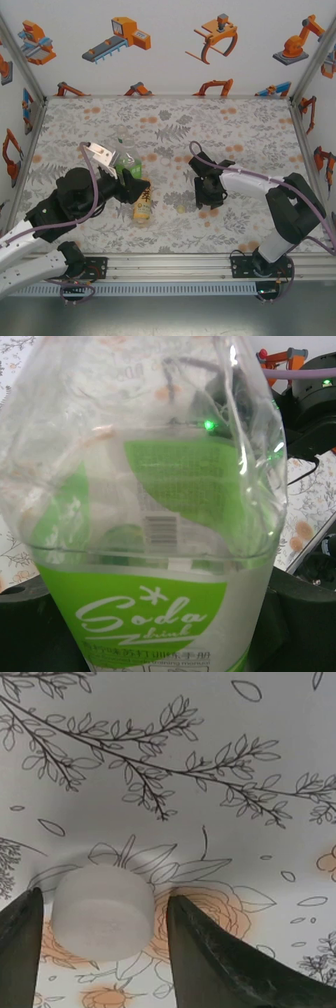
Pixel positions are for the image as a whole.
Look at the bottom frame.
<question>Depth of the white cap seen at (x=102, y=915) from the viewer? [cm] A rough figure will do. Answer in JSON.</question>
<answer>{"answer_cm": 14}</answer>
<question>I need the width of the white cap seen at (x=102, y=915). [cm] A rough figure will do. Answer in JSON.</question>
<answer>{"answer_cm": 3}</answer>
